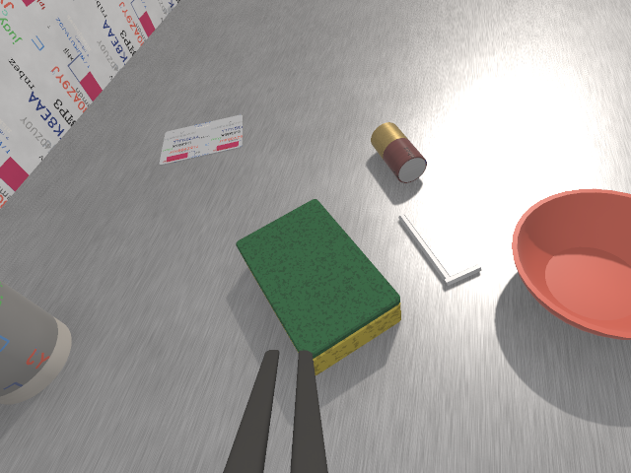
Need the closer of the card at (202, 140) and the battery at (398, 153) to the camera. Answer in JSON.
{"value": "battery"}

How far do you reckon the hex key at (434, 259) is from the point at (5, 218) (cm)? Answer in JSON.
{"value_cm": 40.7}

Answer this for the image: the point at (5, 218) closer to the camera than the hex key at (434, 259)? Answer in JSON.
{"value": false}

